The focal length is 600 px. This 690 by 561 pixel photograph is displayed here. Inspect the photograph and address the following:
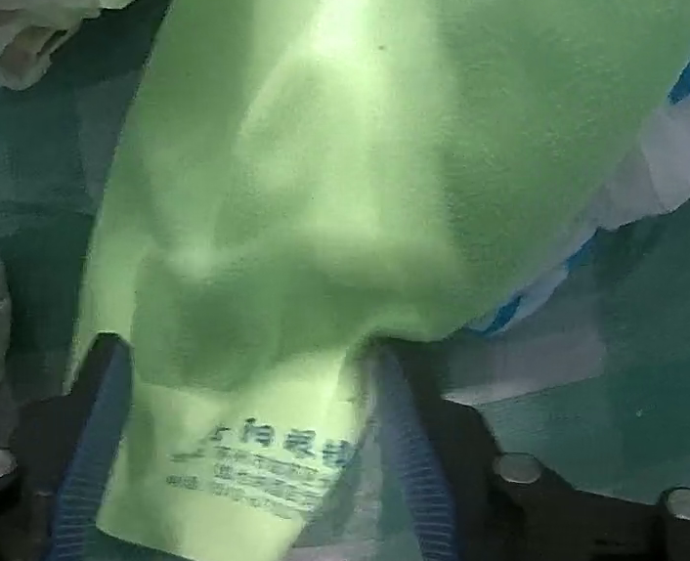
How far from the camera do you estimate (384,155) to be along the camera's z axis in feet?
0.32

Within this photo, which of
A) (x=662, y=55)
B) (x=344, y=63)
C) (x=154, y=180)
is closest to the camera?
(x=662, y=55)

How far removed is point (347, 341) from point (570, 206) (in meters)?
0.05

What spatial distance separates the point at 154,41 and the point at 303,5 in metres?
0.03

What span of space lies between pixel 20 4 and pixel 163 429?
0.09m

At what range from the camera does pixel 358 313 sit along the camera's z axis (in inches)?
4.42

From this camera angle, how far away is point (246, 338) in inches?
4.61

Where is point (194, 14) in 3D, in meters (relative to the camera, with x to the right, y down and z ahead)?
(-0.030, -0.055, 0.114)

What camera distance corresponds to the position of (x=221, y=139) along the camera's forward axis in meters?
0.12

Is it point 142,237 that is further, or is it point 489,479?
point 142,237

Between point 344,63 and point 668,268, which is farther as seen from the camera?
point 668,268

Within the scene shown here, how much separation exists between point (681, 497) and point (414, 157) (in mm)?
69

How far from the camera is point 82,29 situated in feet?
0.38

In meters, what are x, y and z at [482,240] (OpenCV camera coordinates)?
(0.023, -0.006, 0.098)

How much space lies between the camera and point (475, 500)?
8.0 cm

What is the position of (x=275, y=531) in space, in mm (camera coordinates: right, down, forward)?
(-14, 58, 131)

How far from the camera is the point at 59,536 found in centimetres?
6.9

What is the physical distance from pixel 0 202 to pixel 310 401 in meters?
0.08

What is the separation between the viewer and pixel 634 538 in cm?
7.5

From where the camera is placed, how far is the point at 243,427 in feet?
0.41

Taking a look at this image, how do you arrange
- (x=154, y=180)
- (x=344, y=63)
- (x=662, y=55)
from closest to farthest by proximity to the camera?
1. (x=662, y=55)
2. (x=344, y=63)
3. (x=154, y=180)

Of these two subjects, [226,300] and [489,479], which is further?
[226,300]

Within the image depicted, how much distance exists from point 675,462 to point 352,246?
108mm
